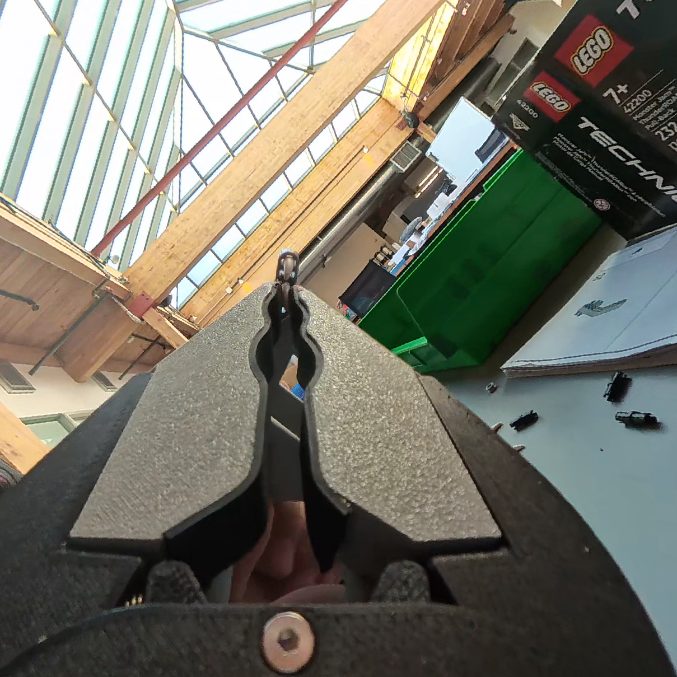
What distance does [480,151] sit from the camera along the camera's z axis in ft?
12.263

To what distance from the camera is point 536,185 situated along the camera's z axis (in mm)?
447

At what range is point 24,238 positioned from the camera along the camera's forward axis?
10.829 ft

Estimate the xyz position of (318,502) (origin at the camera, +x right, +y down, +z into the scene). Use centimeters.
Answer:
(-0.4, 2.7, 7.3)

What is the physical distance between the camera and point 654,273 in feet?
0.935

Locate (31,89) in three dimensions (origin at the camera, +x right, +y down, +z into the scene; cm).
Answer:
(-299.1, -240.8, 400.5)

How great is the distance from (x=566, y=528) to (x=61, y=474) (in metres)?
0.078

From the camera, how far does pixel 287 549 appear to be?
19.2cm

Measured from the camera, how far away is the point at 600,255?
40.1 centimetres

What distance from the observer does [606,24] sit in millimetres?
245

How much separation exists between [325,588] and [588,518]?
4.32 inches

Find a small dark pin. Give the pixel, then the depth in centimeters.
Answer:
[288,262], 14.6 centimeters

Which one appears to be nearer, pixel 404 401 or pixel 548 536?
pixel 548 536

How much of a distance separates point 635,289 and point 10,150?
531.8 cm

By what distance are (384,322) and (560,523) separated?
1.788 ft

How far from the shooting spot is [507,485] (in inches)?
3.03
